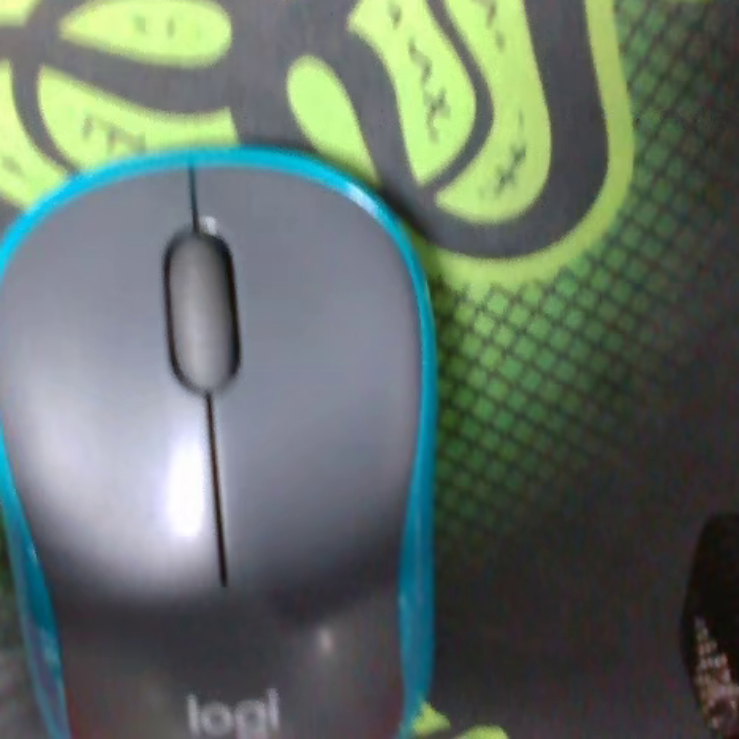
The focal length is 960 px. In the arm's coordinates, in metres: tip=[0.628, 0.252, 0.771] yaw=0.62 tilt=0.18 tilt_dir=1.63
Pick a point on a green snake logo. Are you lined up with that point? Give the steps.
Green snake logo: at (470, 97)
Going straight down, the gripper lands at: (282, 599)
Gap right in the picture: about 0.028 m
Gap up in the picture: about 0.063 m
Picture right, in the arm's axes = (cos(yaw), sin(yaw)) = (cos(0.62), sin(0.62)) = (0.814, 0.581)
Picture up, in the arm's axes = (-sin(yaw), cos(yaw)) = (-0.581, 0.814)
Move = gap right * picture right + gap up * picture up = 0.028 * (0.814, 0.581) + 0.063 * (-0.581, 0.814) = (-0.014, 0.068) m
Goal = tip + move = (0.628, 0.252) + (-0.014, 0.068) = (0.614, 0.320) m
Length of the move = sqrt((-0.014)^2 + 0.068^2) = 0.069 m
Lined up (within 0.02 m)? 0.069 >= 0.02, so no
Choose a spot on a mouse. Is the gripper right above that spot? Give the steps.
Mouse: at (206, 344)
Going straight down, the gripper lands at: (282, 599)
Gap right in the picture: about -0.010 m
Gap up in the picture: about 0.034 m
Picture right, in the arm's axes = (cos(yaw), sin(yaw)) = (cos(0.62), sin(0.62)) = (0.814, 0.581)
Picture up, in the arm's axes = (-sin(yaw), cos(yaw)) = (-0.581, 0.814)
Move = gap right * picture right + gap up * picture up = -0.010 * (0.814, 0.581) + 0.034 * (-0.581, 0.814) = (-0.028, 0.022) m
Goal = tip + move = (0.628, 0.252) + (-0.028, 0.022) = (0.600, 0.274) m
Length of the move = sqrt((-0.028)^2 + 0.022^2) = 0.036 m
Lined up (within 0.02 m)? 0.036 >= 0.02, so no
